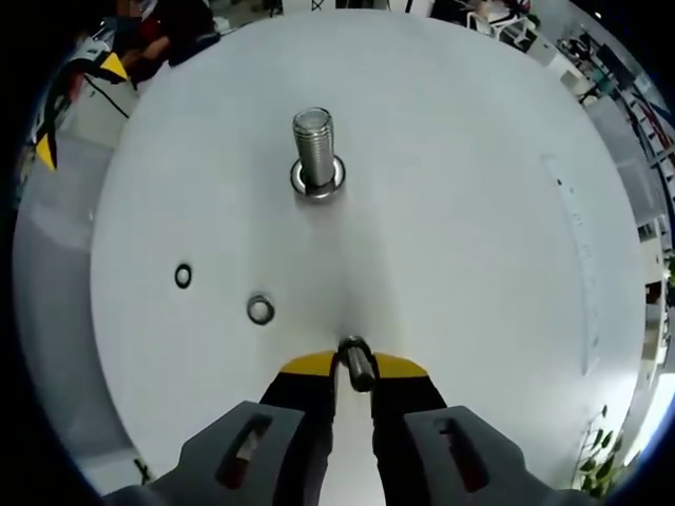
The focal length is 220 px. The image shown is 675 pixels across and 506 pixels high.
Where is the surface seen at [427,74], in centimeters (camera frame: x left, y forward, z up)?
(-10.0, 19.0, 22.4)

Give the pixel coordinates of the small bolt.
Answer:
(357, 365)

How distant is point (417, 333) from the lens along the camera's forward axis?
0.14 m

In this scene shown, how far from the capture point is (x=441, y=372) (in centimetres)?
13.3

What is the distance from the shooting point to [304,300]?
0.14m

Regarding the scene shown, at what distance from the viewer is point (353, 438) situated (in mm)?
122

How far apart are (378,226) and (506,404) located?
0.639 ft

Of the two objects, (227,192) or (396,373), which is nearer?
(396,373)

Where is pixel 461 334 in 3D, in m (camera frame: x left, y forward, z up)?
(-0.083, 0.138, -0.055)

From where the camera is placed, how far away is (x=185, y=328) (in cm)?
13.1

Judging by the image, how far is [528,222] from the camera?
158mm

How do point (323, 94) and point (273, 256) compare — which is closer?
point (273, 256)

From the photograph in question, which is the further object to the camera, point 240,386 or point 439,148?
point 439,148

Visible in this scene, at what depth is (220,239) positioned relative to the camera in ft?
0.47

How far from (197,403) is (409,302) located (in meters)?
0.18

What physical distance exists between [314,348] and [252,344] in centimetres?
4.2

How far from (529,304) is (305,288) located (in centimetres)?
18.8

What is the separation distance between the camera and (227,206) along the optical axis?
0.15 meters
